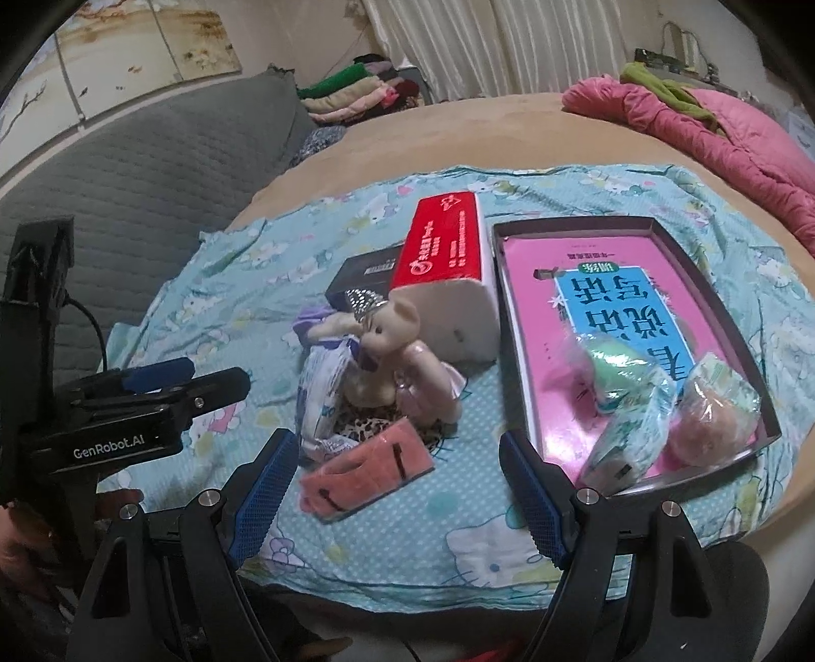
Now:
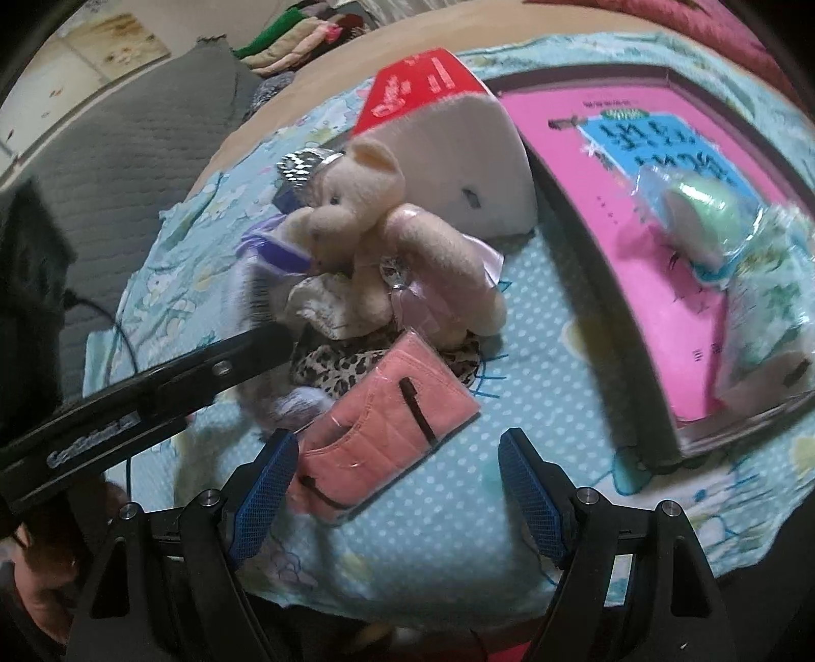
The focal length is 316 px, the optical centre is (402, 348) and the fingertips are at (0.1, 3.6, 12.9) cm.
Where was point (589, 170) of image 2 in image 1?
[547, 320]
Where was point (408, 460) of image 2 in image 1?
[388, 487]
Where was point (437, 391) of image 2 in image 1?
[412, 452]
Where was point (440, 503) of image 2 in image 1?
[400, 515]
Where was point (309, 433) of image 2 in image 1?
[331, 464]
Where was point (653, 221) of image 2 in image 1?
[577, 365]
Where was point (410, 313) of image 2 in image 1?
[405, 402]
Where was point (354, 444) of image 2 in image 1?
[360, 475]
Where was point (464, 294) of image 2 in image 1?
[439, 399]
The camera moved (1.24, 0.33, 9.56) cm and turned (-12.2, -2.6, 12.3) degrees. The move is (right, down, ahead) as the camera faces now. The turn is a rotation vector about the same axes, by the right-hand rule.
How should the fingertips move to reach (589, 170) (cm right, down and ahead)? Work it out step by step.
Same point in image 1: (547, 320)
Lens distortion: too large to triangulate
Depth: about 14.8 cm
Right of the camera: about 11.7 cm
Down from the camera: about -11.1 cm
From the fingertips = (right, down, depth) - fingertips = (11.7, -11.1, 14.8) - (0.1, 3.6, 12.9) = (11.6, -14.7, 1.9) cm
Between the fingers? no
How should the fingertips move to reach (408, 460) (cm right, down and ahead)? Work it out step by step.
Same point in image 1: (388, 487)
Lens distortion: too large to triangulate
Depth: about 12.3 cm
Right of the camera: about 0.3 cm
Down from the camera: about 4.5 cm
From the fingertips = (right, down, depth) - fingertips = (0.3, 4.5, 12.3) - (0.1, 3.6, 12.9) = (0.2, 0.9, -0.6) cm
Between the fingers? yes
